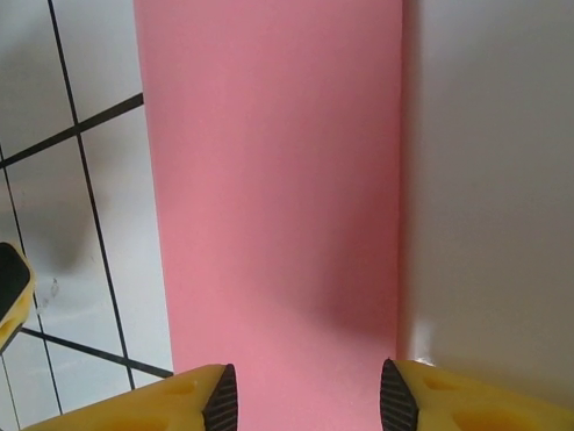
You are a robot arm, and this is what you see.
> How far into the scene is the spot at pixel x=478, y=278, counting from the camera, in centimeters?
The range from the camera to the spot at pixel x=478, y=278 is 8.7 cm.
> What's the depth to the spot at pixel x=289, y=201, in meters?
In camera coordinates, the spot at pixel x=289, y=201 has a depth of 0.116 m.
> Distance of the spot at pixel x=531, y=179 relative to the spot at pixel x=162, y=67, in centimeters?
distance from the spot at pixel x=162, y=67 to the spot at pixel x=531, y=179 is roughly 11.1 cm
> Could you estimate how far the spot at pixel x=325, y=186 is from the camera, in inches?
The camera is separated from the spot at pixel x=325, y=186 by 4.2 in.
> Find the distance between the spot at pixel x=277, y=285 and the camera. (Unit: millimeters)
The spot at pixel x=277, y=285 lies at roughly 125 mm from the camera.
